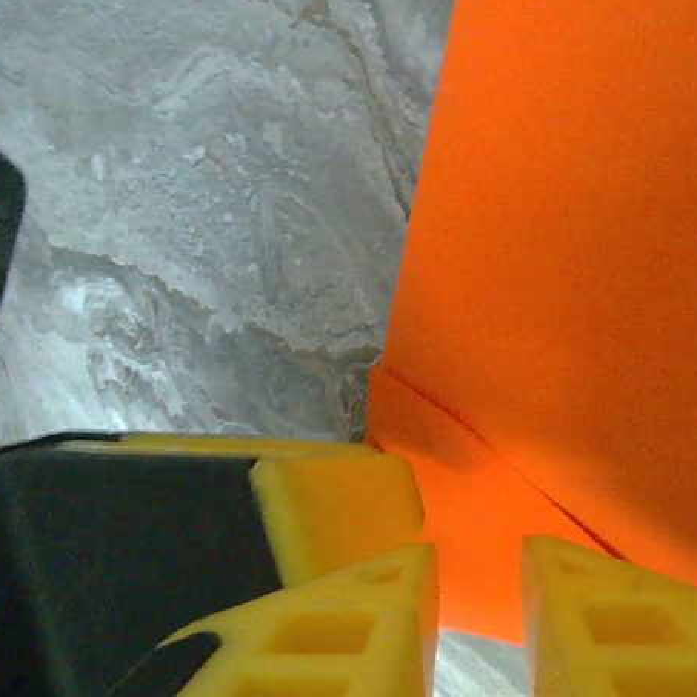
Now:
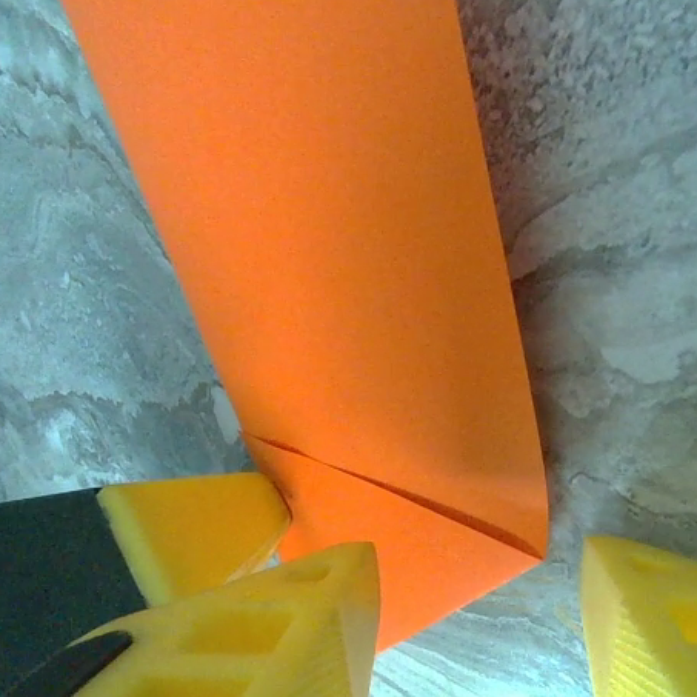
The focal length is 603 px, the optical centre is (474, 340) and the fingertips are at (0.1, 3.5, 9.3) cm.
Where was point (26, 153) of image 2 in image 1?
out of view
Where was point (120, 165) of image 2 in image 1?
[383, 71]
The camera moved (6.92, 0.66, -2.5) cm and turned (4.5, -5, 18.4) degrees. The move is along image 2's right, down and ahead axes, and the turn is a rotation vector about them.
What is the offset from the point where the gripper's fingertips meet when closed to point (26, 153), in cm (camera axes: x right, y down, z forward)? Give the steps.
Match in image 1: out of view, so can't triangulate
Estimated depth ≈ 19.7 cm
Right of the camera ≈ -14.8 cm
Down from the camera ≈ -6.2 cm
Offset = (right, down, depth) - fingertips = (-14.8, -6.2, 19.7) - (0.1, 3.5, 9.3) = (-14.9, -9.7, 10.4) cm
Between the fingers? no
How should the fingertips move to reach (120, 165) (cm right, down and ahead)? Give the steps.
Match in image 1: (383, 71)
Lens distortion: small
Without the rotation = (383, 71) rotated by (-4.5, 5, -18.4) degrees = (368, 161)
Disparity in x = 368 - 120 = 248 px
Pixels from centre = 368 - 474 = -106 px
Depth = (focal length * move right - pixels from centre * move ahead) / disparity = (603 * 6.92 - (-106) * (-2.5)) / 248 = (4172.76 - 265) / 248 = 3907.76 / 248 = 15.8 cm
Right of the camera = (x - centre x) * depth / focal length = (120 - 474) * 15.8 / 603 = -9.3 cm
Down from the camera = (y - centre y) * depth / focal length = (165 - 340) * 15.8 / 603 = -4.6 cm
Offset = (right, down, depth) - fingertips = (-9.3, -4.6, 15.8) - (0.1, 3.5, 9.3) = (-9.4, -8.1, 6.5) cm
Between the fingers? no
